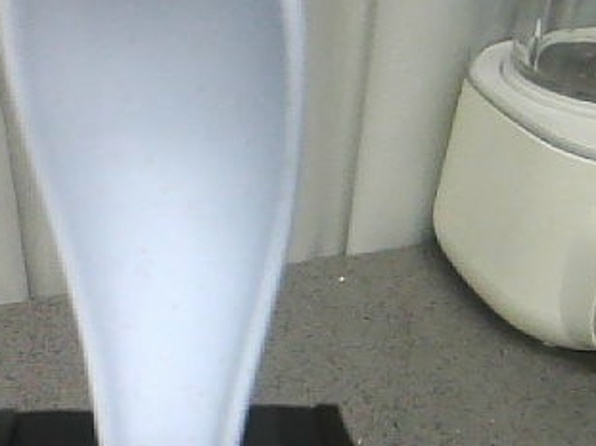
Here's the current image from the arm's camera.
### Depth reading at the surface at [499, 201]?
Around 67.8cm

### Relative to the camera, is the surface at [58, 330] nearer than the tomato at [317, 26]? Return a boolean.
I don't see a tomato.

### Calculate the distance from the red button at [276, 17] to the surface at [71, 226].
I'd need a view that shows the red button, and this one doesn't.

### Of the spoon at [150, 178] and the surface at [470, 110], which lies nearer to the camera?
The spoon at [150, 178]

